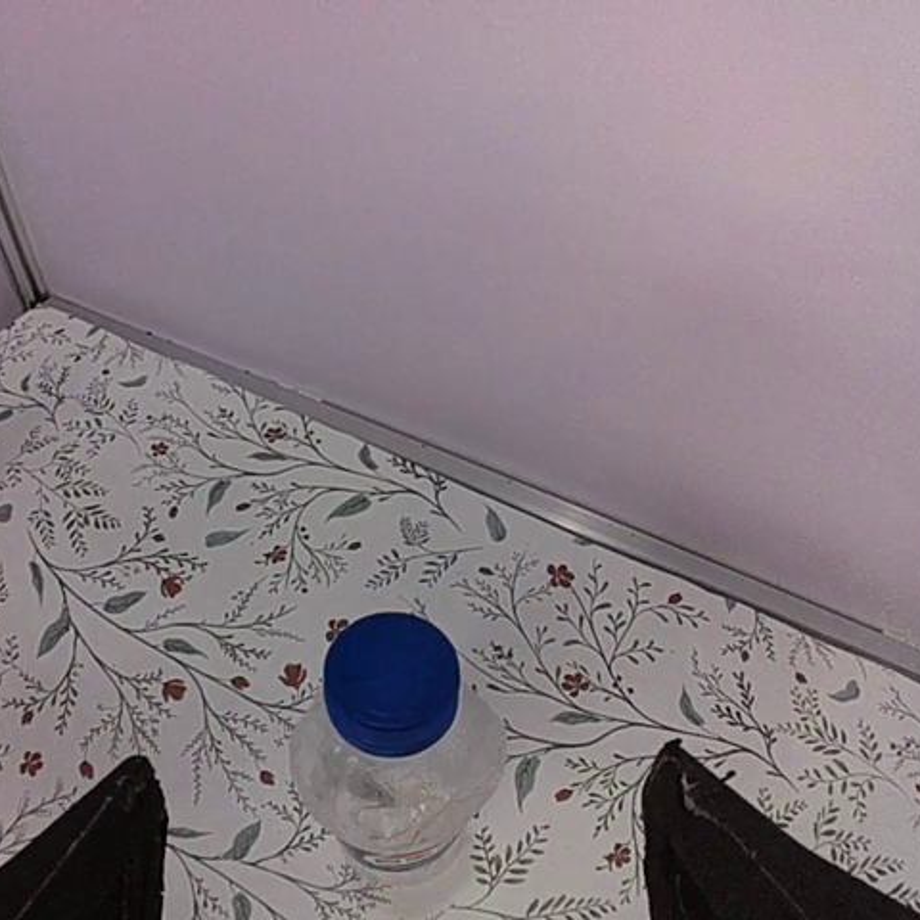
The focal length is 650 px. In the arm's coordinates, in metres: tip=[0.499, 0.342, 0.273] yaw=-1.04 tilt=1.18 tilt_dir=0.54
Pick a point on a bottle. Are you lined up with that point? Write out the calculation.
Bottle: at (397, 756)
Going straight down, the gripper lands at: (410, 897)
Error right in the picture ≈ -0.002 m
Error up in the picture ≈ 0.019 m
Picture right, in the arm's axes = (cos(yaw), sin(yaw)) = (cos(-1.04), sin(-1.04)) = (0.506, -0.862)
Picture up, in the arm's axes = (-sin(yaw), cos(yaw)) = (0.862, 0.506)
Move = error right × picture right + error up × picture up = -0.002 × (0.506, -0.862) + 0.019 × (0.862, 0.506) = (0.015, 0.011) m
New position = tip + move = (0.499, 0.342) + (0.015, 0.011) = (0.514, 0.353) m
Length of the move = √(0.015² + 0.011²) = 0.019 m
Lined up (within 0.02 m)? 0.019 < 0.02, so yes
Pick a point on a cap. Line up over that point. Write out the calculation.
Cap: at (393, 666)
Going straight down, the gripper lands at: (410, 897)
Error right in the picture ≈ -0.002 m
Error up in the picture ≈ 0.034 m
Picture right, in the arm's axes = (cos(yaw), sin(yaw)) = (cos(-1.04), sin(-1.04)) = (0.506, -0.862)
Picture up, in the arm's axes = (-sin(yaw), cos(yaw)) = (0.862, 0.506)
Move = error right × picture right + error up × picture up = -0.002 × (0.506, -0.862) + 0.034 × (0.862, 0.506) = (0.028, 0.019) m
New position = tip + move = (0.499, 0.342) + (0.028, 0.019) = (0.527, 0.361) m
Length of the move = √(0.028² + 0.019²) = 0.034 m
Lined up before moving (within 0.02 m)? 0.034 ≥ 0.02, so no
